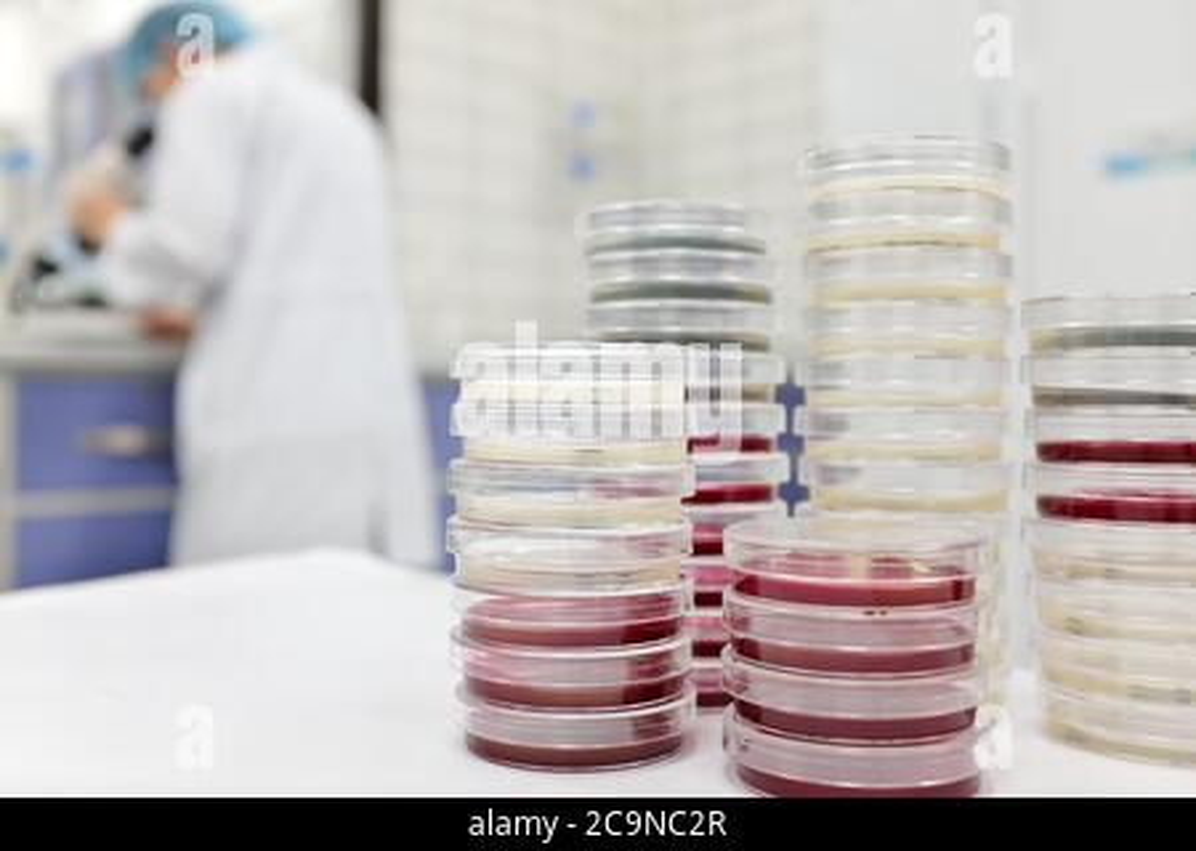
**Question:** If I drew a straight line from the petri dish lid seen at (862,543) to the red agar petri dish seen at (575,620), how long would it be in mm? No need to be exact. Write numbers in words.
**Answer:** One hundred fourteen millimetres

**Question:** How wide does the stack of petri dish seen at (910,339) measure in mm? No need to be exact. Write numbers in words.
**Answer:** Eighty-six millimetres

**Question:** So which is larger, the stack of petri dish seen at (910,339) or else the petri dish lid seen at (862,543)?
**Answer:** The stack of petri dish

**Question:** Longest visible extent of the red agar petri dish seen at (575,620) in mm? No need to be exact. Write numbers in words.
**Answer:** Eighty-six millimetres

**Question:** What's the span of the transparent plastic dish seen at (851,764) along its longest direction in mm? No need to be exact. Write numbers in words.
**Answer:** Ninety-two millimetres

